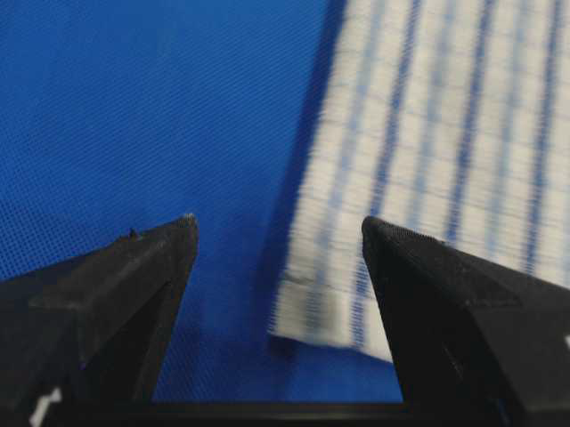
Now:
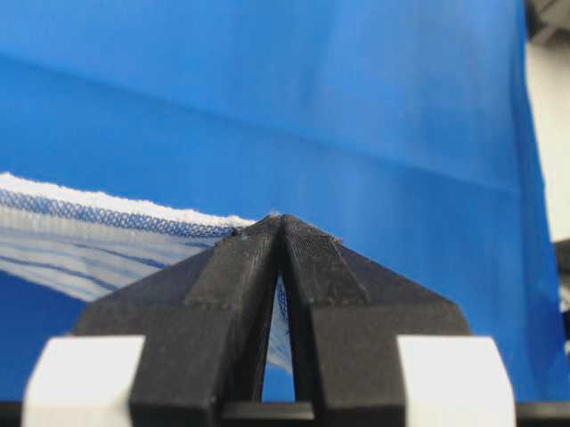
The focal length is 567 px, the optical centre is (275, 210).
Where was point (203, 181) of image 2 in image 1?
out of view
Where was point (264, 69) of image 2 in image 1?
out of view
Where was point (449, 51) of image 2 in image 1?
out of view
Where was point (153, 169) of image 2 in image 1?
out of view
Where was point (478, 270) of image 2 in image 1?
out of view
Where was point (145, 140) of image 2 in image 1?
out of view
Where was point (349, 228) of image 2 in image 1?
out of view
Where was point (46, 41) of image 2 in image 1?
out of view
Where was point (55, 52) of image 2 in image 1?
out of view
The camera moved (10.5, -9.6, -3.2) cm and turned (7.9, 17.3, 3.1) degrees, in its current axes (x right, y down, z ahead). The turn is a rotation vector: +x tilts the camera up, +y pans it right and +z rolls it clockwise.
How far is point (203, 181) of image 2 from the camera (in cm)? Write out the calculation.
In image 1: out of view, so can't triangulate
Depth by eye ≈ 31.3 cm
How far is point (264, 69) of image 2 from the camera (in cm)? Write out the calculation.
In image 1: out of view, so can't triangulate
Depth by eye ≈ 35.7 cm
